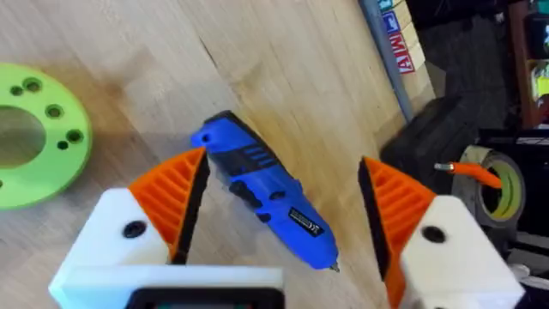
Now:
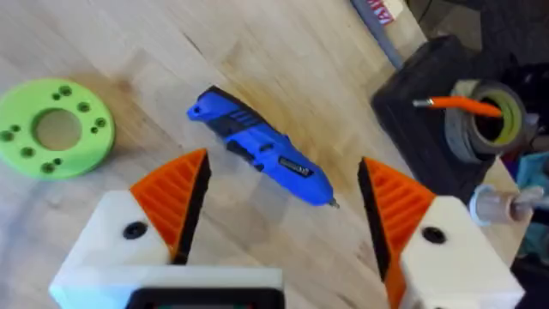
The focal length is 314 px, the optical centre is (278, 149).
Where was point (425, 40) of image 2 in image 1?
[434, 97]
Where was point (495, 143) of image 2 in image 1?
[495, 216]
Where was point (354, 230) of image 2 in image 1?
[345, 294]
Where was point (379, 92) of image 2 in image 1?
[390, 143]
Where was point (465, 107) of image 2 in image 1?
[476, 176]
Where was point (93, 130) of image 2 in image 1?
[60, 146]
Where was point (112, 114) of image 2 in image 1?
[92, 126]
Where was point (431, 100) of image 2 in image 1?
[452, 166]
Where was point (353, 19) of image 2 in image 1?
[376, 62]
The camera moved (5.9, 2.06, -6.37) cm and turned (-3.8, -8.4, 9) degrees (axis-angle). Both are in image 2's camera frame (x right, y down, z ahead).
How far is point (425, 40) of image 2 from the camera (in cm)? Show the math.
Same point in image 1: (434, 97)
Lens distortion: small
With the camera's turn undone = (434, 97) rotated by (3.8, 8.4, -9) degrees = (486, 39)
Shift in x = 486 − 425 = 61 px
Pixels from centre = 486 − 278 = 208 px
Depth = (focal length × move right − pixels from centre × move ahead) ÷ shift = (314 × 5.9 − 208 × (-6.37)) ÷ 61 = (1852.6 − (-1324.96)) ÷ 61 = 3177.56 ÷ 61 = 52.1 cm
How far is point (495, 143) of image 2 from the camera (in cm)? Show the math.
Same point in image 1: (495, 216)
Lens distortion: small
With the camera's turn undone = (495, 216) rotated by (3.8, 8.4, -9) degrees = (576, 159)
Shift in x = 576 − 495 = 81 px
Pixels from centre = 576 − 278 = 298 px
Depth = (focal length × move right − pixels from centre × move ahead) ÷ shift = (314 × 5.9 − 298 × (-6.37)) ÷ 81 = (1852.6 − (-1898.26)) ÷ 81 = 3750.86 ÷ 81 = 46.3 cm
